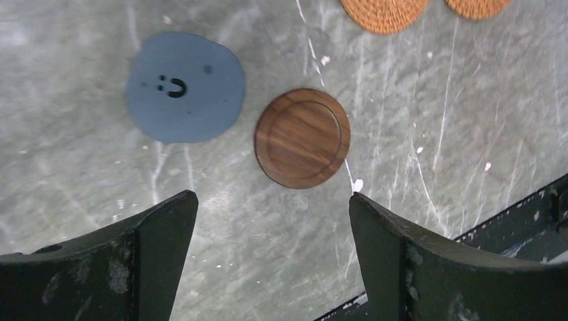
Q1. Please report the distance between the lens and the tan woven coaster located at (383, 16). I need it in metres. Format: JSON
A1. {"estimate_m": 0.251}

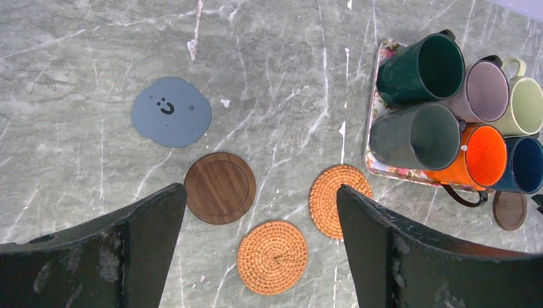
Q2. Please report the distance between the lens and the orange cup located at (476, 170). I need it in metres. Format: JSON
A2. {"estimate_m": 0.413}

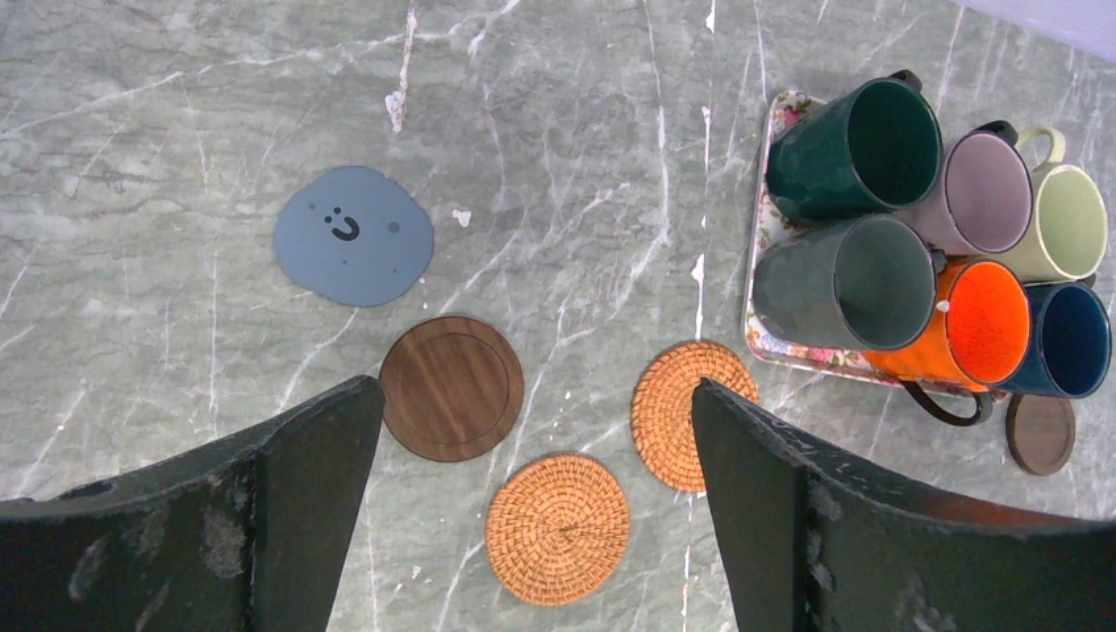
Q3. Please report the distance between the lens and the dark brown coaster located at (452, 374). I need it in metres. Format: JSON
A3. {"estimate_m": 0.354}

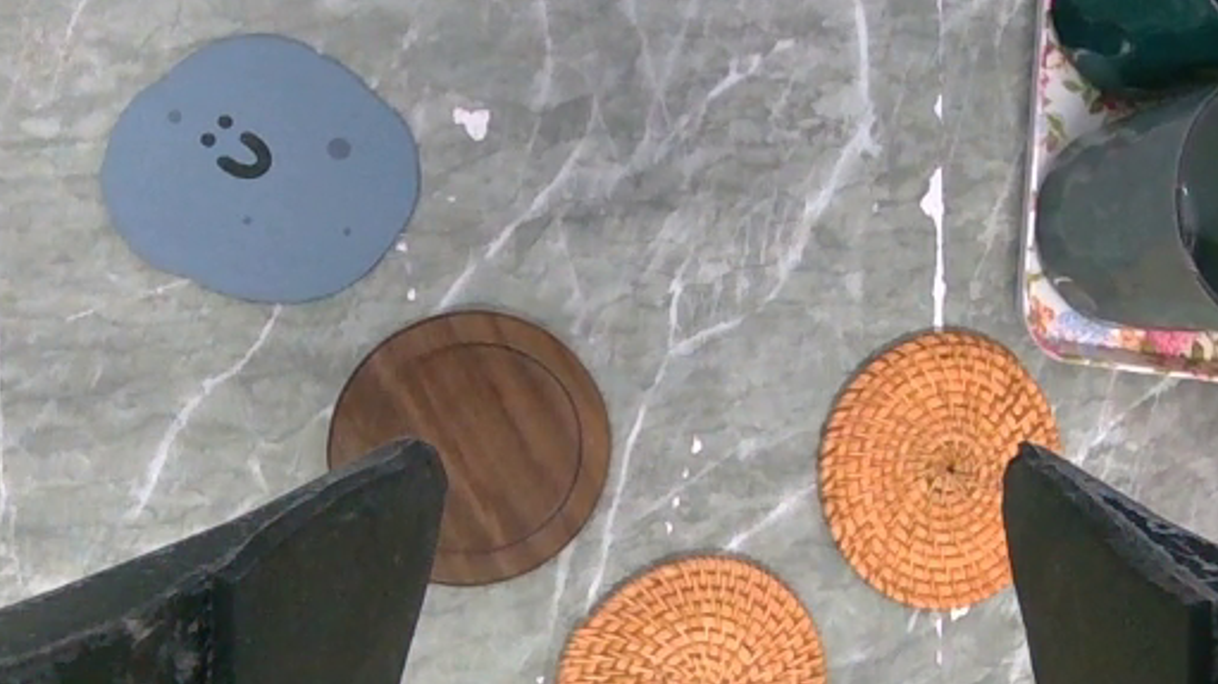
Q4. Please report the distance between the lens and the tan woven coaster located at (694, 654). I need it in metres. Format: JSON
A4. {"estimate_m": 0.364}

